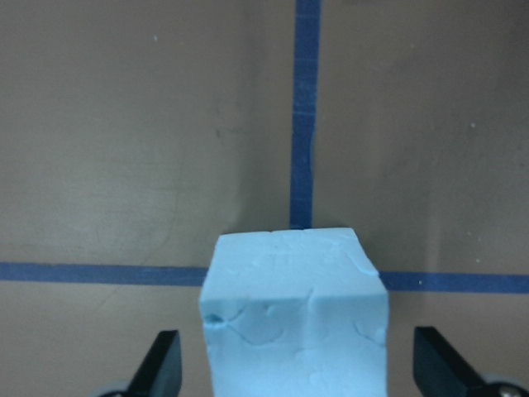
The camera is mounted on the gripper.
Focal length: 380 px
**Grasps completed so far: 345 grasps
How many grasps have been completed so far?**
345 grasps have been completed so far.

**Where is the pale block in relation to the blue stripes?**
The pale block is on the dark surface, over the place where the blue stripes meet.

**depth from camera for the block at pixel [293, 310]
Use centimeters. Answer in JSON.**
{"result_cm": 12.1}

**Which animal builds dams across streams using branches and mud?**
The beaver builds dams from branches and mud.

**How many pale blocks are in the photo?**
One block

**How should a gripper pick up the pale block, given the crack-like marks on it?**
Grip it gently by its opposite sides and avoid squeezing hard.

